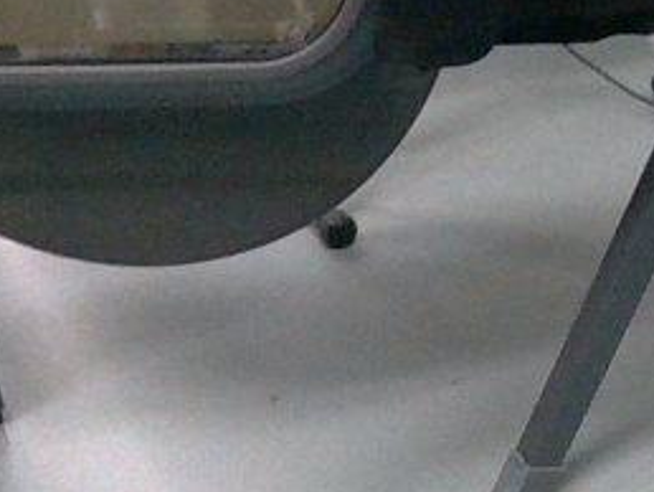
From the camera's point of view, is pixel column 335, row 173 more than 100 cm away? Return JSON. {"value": false}
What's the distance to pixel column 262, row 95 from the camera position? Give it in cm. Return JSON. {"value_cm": 70}
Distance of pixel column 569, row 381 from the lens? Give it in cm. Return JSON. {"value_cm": 83}
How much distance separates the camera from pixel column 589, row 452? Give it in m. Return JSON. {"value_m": 0.94}
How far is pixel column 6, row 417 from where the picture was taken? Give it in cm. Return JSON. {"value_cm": 100}
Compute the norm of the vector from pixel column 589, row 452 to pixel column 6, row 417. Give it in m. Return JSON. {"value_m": 0.57}
